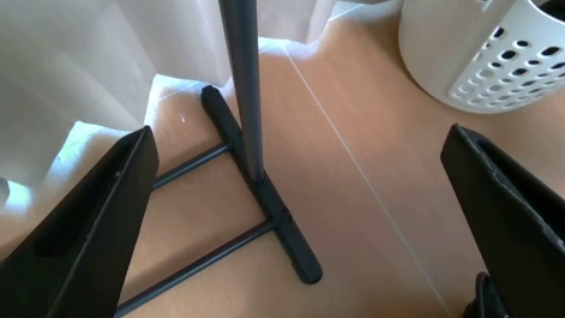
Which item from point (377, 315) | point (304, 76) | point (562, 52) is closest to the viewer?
point (562, 52)

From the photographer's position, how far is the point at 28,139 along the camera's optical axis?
2.001 ft

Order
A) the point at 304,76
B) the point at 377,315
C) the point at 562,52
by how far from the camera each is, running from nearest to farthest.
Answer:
the point at 562,52
the point at 377,315
the point at 304,76

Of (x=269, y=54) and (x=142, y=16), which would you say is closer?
(x=142, y=16)

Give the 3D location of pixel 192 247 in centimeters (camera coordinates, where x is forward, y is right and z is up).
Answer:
(69.9, -16.0, -15.9)

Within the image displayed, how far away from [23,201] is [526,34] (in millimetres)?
853

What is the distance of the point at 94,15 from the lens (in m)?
0.49

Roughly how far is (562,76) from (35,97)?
0.79 m

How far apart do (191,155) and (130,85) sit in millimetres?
174

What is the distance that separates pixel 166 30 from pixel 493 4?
0.45 m

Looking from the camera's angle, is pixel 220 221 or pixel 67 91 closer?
pixel 67 91

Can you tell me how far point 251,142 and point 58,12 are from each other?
26.3 cm

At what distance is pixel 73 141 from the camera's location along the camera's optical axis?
74.9cm

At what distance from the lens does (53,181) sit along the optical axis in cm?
72.4

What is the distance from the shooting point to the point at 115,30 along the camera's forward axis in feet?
1.81

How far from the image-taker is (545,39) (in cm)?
49.0

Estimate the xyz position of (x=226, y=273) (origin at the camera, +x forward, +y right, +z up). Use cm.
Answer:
(69.0, -9.9, -20.2)

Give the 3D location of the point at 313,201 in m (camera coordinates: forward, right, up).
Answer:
(0.733, 0.059, -0.079)

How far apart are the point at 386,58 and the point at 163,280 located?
2.032ft

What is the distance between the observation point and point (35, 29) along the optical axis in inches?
16.02

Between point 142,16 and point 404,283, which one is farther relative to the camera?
point 404,283

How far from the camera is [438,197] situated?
0.74 metres

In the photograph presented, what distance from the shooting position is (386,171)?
2.476 feet
